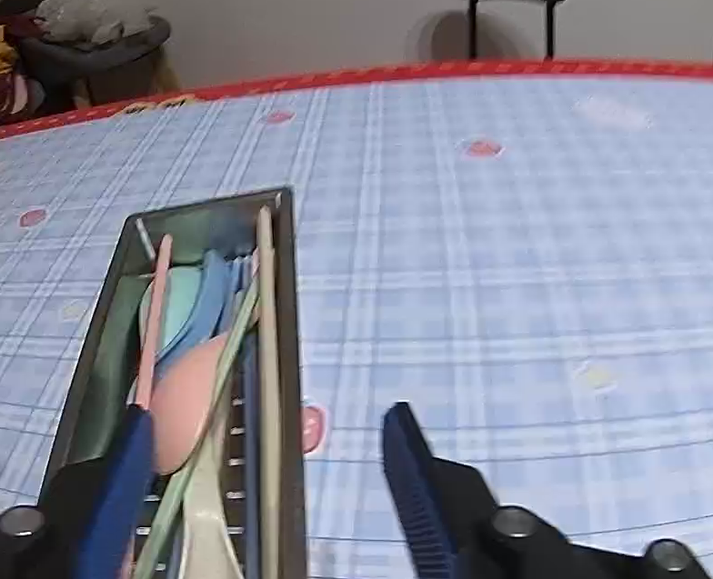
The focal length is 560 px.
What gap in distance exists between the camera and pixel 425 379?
0.810ft

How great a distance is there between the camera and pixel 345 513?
0.203 m

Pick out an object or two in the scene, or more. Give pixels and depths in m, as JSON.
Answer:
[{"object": "metal tray", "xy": [294, 484], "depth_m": 0.169}, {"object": "spoons", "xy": [192, 409], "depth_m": 0.187}]

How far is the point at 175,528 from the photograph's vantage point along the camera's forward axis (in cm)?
18.4

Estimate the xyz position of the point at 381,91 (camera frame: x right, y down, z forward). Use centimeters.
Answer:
(2.6, -17.9, 48.8)

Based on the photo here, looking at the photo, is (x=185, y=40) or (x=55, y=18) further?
(x=185, y=40)

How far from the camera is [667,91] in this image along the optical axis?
1.463 ft

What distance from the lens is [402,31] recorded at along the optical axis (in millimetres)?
1178

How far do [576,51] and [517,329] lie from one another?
1.174 m

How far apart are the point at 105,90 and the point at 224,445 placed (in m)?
1.171

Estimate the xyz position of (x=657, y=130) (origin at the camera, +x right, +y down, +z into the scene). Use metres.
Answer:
(0.248, -0.123, 0.393)

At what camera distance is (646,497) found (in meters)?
0.189

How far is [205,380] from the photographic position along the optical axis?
0.197 meters

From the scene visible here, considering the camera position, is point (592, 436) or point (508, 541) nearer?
point (508, 541)

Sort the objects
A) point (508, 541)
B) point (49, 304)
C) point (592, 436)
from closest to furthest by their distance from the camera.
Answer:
point (508, 541) → point (592, 436) → point (49, 304)

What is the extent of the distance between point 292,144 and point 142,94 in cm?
91.9

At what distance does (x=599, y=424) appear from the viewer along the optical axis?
21.7 centimetres

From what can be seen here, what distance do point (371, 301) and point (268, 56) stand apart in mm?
1103
